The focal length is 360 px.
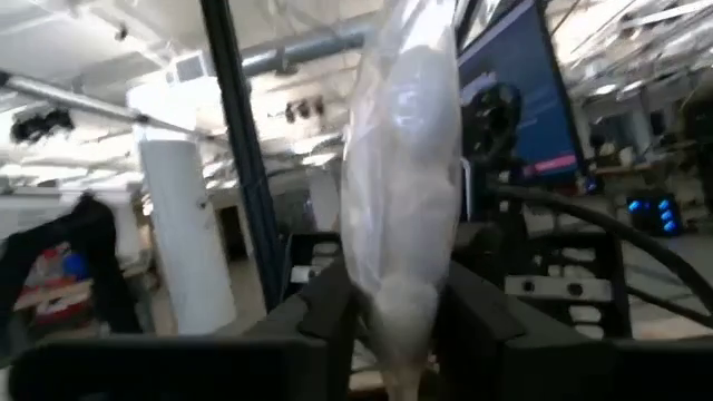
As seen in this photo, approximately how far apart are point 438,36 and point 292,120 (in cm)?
536.5

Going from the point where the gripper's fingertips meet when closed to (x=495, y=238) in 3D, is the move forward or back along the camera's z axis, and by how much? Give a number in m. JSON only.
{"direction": "forward", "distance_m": 0.073}

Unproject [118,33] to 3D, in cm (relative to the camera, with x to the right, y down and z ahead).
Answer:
(-211.0, -149.0, 316.7)

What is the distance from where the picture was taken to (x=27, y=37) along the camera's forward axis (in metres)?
2.936

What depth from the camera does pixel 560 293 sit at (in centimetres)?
17.1

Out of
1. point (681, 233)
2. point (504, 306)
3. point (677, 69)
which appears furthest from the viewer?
point (677, 69)

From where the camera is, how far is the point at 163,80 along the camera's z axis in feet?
12.356

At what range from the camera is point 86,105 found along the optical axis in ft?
8.934

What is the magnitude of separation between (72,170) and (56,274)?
2.041m

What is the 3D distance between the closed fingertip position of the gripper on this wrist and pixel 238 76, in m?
0.511

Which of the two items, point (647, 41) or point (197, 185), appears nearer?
point (197, 185)

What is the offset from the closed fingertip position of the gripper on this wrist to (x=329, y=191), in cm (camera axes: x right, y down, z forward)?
(-39.0, -17.1, 485.0)

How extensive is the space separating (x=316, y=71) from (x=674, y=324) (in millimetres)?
4667

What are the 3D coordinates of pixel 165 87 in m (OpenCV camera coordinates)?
(-1.996, -1.197, 3.739)

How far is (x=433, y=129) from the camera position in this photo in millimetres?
77

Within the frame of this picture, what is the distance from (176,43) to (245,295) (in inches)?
112.79

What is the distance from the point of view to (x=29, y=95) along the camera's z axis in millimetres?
2340

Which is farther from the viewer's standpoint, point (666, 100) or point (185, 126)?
point (666, 100)

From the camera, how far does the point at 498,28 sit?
0.871 m

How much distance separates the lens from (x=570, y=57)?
4.612 m

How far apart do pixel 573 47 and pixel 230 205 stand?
16.172 feet

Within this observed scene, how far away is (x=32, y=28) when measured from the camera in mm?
2866

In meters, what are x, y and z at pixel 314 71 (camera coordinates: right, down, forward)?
(-0.551, -1.704, 4.713)

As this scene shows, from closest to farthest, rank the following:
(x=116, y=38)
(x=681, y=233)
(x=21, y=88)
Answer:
(x=21, y=88) → (x=116, y=38) → (x=681, y=233)

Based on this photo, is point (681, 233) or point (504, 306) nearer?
point (504, 306)

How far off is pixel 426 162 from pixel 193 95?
4223 mm

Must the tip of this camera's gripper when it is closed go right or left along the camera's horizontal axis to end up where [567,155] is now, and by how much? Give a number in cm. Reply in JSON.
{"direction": "right", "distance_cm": 44.4}
